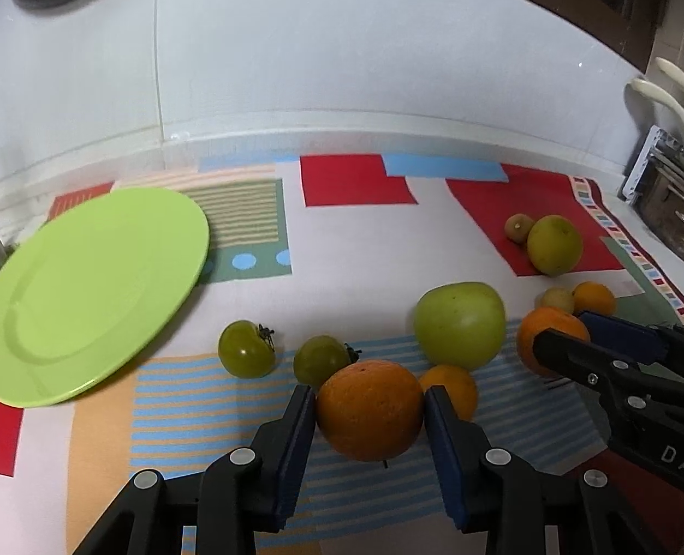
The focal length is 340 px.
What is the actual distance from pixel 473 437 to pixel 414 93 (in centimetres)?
36.0

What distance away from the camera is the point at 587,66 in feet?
1.006

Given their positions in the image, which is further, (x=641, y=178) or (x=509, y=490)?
(x=641, y=178)

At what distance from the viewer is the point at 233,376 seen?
164mm

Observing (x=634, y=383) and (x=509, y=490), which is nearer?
(x=509, y=490)

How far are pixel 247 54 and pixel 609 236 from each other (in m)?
0.465

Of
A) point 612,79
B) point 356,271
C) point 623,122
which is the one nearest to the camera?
point 356,271

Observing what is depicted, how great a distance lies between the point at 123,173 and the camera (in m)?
0.301

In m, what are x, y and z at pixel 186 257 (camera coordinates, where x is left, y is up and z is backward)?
(0.104, 0.015, -0.207)

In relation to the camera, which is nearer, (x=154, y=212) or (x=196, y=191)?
(x=154, y=212)

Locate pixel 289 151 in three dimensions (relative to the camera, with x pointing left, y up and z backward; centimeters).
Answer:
(5.7, 13.4, -33.6)

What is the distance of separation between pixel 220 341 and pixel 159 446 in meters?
0.062

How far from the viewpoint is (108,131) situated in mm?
279

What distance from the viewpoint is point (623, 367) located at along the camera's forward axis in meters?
0.091

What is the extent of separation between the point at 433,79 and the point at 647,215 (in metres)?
0.445

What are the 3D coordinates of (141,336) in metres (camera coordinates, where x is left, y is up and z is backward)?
(0.110, -0.029, -0.157)

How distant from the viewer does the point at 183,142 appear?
30.6 centimetres

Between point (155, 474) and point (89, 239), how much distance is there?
25.9 cm

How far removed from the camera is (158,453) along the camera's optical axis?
0.127 meters

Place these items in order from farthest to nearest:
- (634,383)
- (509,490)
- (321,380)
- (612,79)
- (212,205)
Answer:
(612,79) > (212,205) > (321,380) > (634,383) > (509,490)

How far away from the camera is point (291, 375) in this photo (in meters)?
0.167

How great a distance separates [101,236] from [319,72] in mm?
260

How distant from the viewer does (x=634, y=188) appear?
0.424 m
